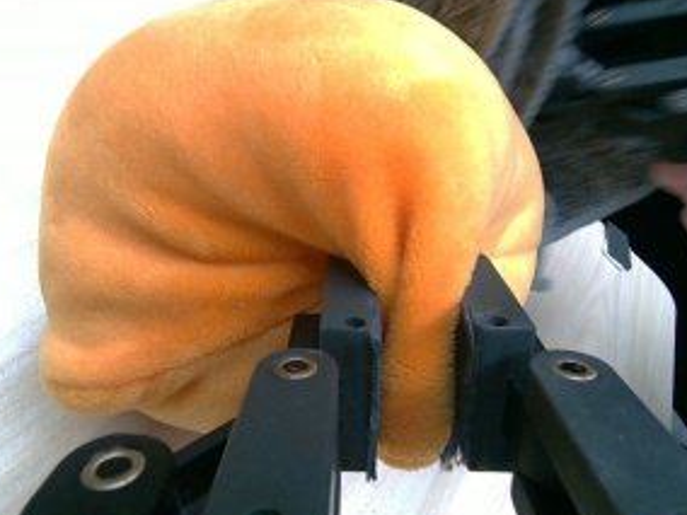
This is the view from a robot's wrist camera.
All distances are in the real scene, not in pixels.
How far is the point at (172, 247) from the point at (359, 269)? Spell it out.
three centimetres
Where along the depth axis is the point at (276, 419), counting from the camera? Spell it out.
six centimetres
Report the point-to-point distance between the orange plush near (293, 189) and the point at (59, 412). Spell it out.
ten centimetres
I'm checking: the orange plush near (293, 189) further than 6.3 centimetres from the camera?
yes
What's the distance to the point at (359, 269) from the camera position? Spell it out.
nine centimetres
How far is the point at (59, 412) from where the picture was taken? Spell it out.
fourteen centimetres
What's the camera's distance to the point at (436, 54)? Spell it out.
eight centimetres
